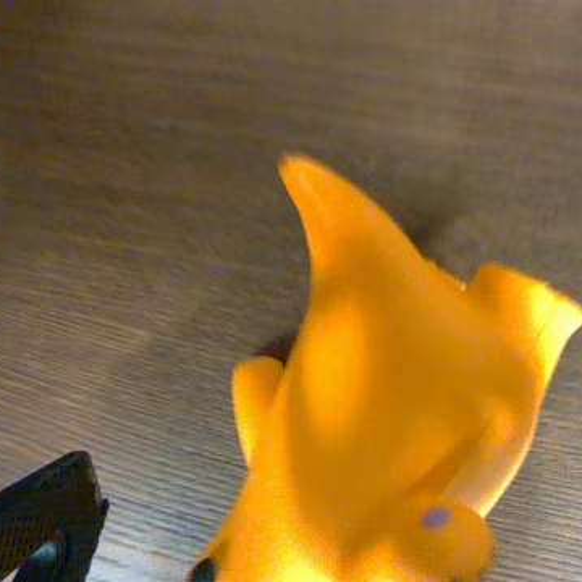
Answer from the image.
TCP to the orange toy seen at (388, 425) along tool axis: 0.5 inches
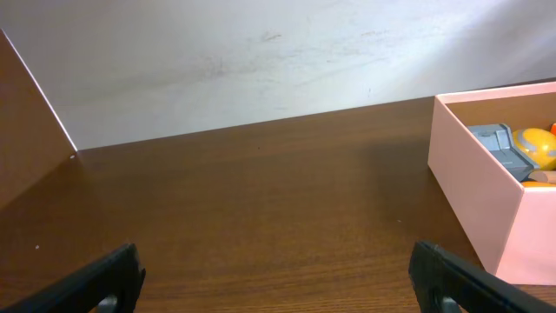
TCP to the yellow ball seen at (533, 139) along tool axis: 8.6 inches
